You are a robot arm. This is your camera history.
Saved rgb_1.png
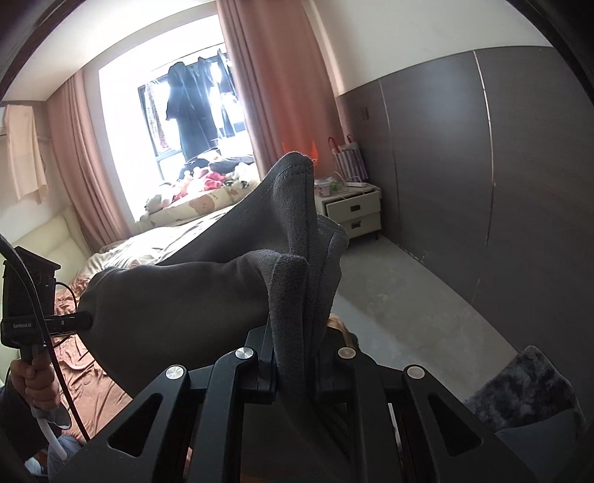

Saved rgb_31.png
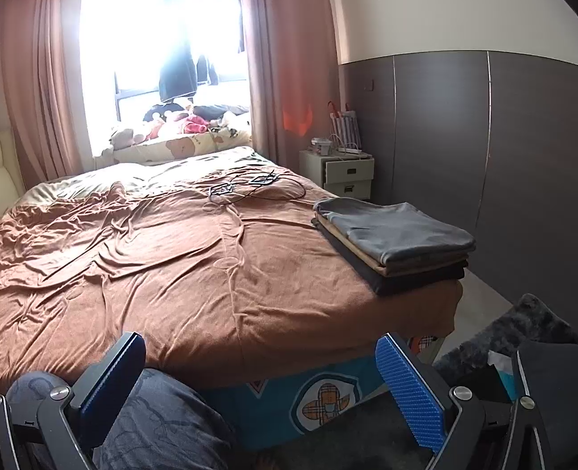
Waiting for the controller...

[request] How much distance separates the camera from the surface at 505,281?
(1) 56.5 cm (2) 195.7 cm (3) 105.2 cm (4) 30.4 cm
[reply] 3
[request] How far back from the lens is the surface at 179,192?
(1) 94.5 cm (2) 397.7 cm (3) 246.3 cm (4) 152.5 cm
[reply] 1
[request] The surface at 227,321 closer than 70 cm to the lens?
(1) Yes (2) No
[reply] 1
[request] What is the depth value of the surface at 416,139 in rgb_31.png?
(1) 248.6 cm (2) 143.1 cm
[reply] 2
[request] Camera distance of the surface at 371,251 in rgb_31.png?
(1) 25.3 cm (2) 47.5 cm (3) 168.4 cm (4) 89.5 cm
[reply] 2
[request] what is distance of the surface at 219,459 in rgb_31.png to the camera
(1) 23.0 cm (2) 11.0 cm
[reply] 1
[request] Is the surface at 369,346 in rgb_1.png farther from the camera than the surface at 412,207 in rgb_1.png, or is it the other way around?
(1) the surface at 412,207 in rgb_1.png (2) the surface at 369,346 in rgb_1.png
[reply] 1
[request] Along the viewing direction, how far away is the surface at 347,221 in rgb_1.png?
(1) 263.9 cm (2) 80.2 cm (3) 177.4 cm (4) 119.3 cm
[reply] 3
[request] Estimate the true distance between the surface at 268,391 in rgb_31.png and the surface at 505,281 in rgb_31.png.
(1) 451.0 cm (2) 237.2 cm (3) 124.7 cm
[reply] 3
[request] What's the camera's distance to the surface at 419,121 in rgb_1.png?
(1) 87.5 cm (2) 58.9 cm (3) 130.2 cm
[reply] 1
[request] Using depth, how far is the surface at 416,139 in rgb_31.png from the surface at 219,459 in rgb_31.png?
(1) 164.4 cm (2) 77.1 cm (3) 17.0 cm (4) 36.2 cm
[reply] 1
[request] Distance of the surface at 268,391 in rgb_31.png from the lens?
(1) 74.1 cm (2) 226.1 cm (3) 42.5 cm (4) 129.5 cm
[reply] 3
